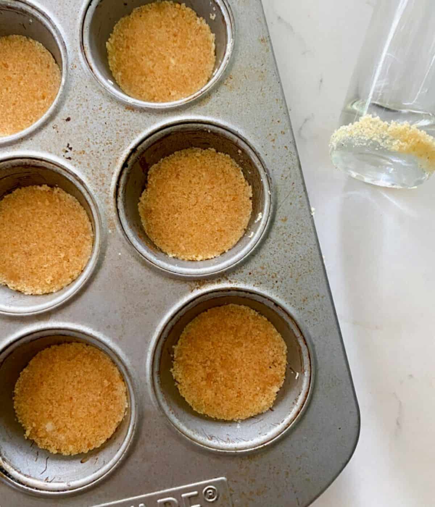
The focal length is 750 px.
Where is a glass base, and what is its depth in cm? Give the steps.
Position in the image: (379, 166)
Edge pixels: (330, 154), (428, 177)
Apparent size = sqrt((428 - 330)^2 + (177 - 154)^2) = 101 px
Real size ≈ 4.6 cm
Distance = focal length * real size / apparent size = 750 * 4.6 / 101 = 34.2 cm
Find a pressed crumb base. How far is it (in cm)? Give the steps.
Position in the image: (230, 363)
Edge pixels: (216, 418), (242, 305)
Apparent size = sqrt((242 - 216)^2 + (418 - 305)^2) = 116 px
Real size ≈ 5.3 cm
Distance = focal length * real size / apparent size = 750 * 5.3 / 116 = 34.3 cm
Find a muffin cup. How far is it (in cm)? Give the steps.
Position in the image: (251, 426)
Edge pixels: (158, 340), (301, 410)
Apparent size = sqrt((301 - 158)^2 + (410 - 340)^2) = 159 px
Real size ≈ 7.1 cm
Distance = focal length * real size / apparent size = 750 * 7.1 / 159 = 33.5 cm
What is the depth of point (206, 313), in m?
0.35
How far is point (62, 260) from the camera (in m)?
0.34
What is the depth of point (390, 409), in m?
0.36
